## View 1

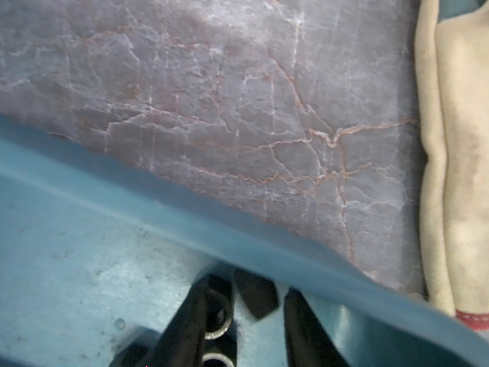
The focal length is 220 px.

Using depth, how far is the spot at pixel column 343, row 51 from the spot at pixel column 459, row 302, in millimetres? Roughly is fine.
116 millimeters
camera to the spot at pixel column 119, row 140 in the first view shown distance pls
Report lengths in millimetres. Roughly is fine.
99 millimeters
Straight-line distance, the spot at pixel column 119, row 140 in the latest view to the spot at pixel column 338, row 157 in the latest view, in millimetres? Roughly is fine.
100 millimeters
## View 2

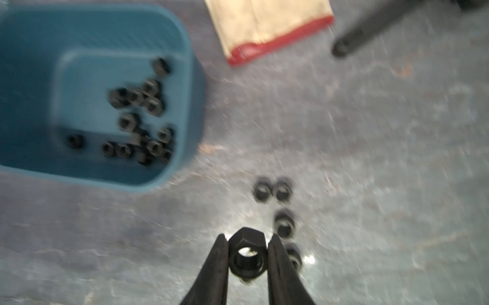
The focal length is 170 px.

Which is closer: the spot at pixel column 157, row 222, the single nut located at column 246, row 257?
The single nut located at column 246, row 257
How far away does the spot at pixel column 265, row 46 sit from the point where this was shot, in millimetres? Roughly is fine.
196 millimeters
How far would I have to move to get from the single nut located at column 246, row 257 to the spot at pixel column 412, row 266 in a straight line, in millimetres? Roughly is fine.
217 millimeters
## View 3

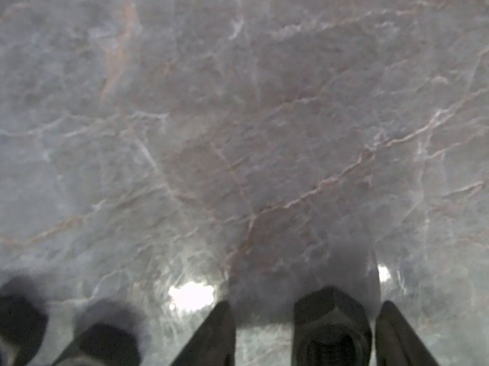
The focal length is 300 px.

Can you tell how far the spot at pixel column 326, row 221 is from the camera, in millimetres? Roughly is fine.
91 millimeters
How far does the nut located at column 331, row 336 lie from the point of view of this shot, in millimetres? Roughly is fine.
94 millimeters
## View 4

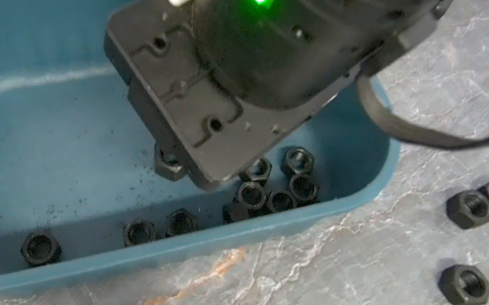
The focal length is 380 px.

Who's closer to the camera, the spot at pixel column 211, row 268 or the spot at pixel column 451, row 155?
The spot at pixel column 211, row 268
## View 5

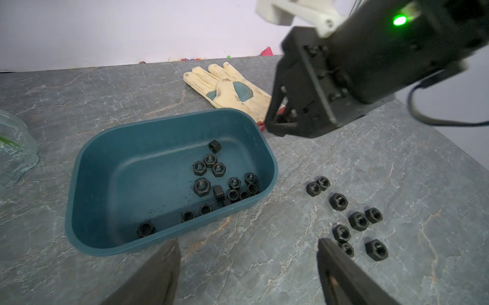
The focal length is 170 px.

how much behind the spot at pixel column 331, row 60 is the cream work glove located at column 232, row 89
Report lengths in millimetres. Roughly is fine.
306 millimeters
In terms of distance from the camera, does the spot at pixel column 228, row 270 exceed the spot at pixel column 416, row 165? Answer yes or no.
No
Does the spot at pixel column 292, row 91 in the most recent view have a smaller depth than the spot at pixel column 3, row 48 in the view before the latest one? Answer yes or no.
Yes
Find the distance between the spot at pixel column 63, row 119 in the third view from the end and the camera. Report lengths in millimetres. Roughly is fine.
94 millimeters
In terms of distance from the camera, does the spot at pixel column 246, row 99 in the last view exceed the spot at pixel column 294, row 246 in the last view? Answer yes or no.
Yes
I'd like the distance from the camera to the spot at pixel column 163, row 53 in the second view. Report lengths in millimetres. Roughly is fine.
220 millimeters
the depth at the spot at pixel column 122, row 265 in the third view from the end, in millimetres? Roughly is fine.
104 millimeters
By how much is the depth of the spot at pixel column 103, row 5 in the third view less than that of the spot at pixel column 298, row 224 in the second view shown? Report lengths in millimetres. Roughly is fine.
116 millimeters
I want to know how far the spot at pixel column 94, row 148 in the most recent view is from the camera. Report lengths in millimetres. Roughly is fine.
231 millimeters
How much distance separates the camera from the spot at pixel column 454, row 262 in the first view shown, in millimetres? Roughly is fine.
101 millimeters
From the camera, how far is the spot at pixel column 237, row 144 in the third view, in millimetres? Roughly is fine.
88 millimeters
